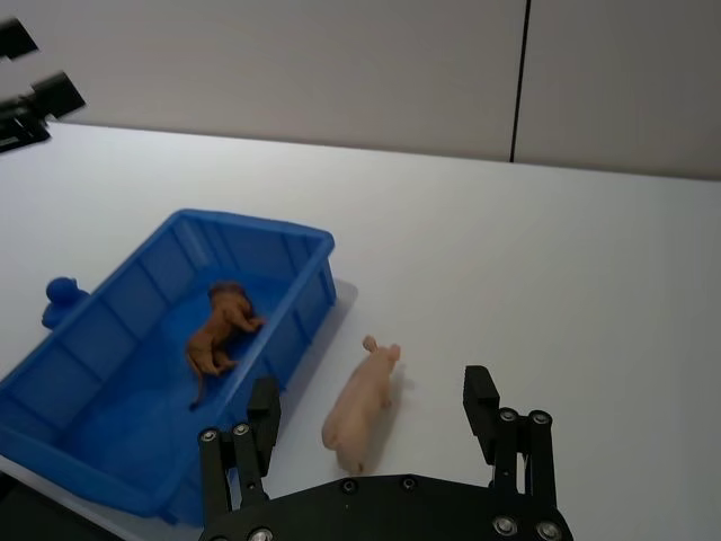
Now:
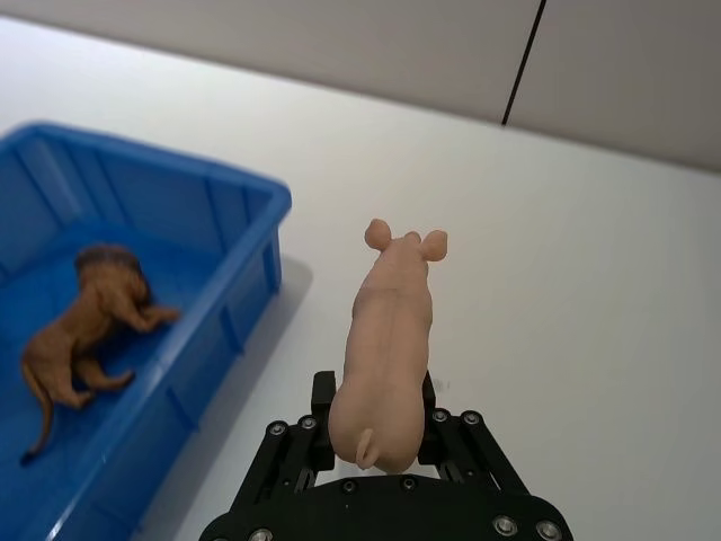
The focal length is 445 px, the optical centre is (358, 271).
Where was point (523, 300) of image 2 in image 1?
[510, 297]
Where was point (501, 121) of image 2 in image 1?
[509, 158]
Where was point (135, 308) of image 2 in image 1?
[245, 318]
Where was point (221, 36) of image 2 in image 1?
[290, 122]
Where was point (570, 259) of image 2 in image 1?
[553, 264]
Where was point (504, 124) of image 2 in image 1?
[511, 161]
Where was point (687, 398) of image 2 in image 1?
[631, 359]
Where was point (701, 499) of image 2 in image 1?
[626, 425]
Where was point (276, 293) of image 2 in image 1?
[332, 304]
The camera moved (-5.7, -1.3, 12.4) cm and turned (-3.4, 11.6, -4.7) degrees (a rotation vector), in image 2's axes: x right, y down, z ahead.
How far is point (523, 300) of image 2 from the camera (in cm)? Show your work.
Match in image 1: (510, 297)
Lens distortion: small
Without the rotation = (510, 297) rotated by (3.4, -11.6, 4.7) degrees = (413, 278)
Parallax in x = 413 − 523 = -110 px
Pixels from centre = 413 − 358 = 55 px
Depth = (focal length × move right − pixels from centre × move ahead) / parallax = (445 × (-5.7) − 55 × 12.4) / (-110) = (-2536.5 − 682) / (-110) = -3218.5 / (-110) = 29.3 cm
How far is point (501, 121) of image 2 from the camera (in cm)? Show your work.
Match in image 1: (509, 158)
Lens distortion: small
Without the rotation = (509, 158) rotated by (3.4, -11.6, 4.7) degrees = (425, 144)
Parallax in x = 425 − 501 = -76 px
Pixels from centre = 425 − 358 = 67 px
Depth = (focal length × move right − pixels from centre × move ahead) / parallax = (445 × (-5.7) − 67 × 12.4) / (-76) = (-2536.5 − 830.8) / (-76) = -3367.3 / (-76) = 44.3 cm
